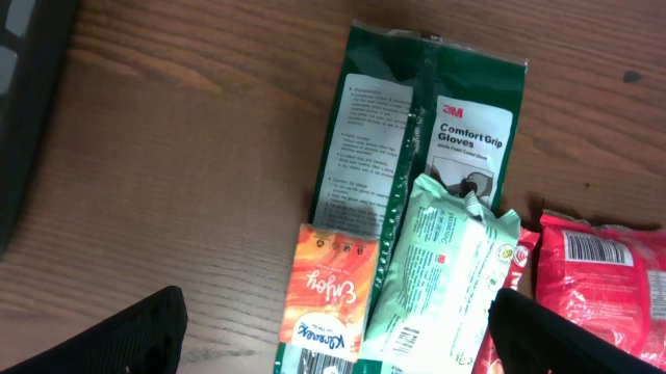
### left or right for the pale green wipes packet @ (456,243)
right

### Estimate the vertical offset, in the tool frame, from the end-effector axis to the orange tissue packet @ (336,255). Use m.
down: 0.054

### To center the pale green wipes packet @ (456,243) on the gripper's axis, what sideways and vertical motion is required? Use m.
right: 0.076 and down: 0.052

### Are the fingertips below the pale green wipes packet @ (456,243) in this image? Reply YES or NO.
YES

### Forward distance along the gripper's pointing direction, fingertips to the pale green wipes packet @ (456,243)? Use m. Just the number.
0.103

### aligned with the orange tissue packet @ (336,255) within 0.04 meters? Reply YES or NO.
NO

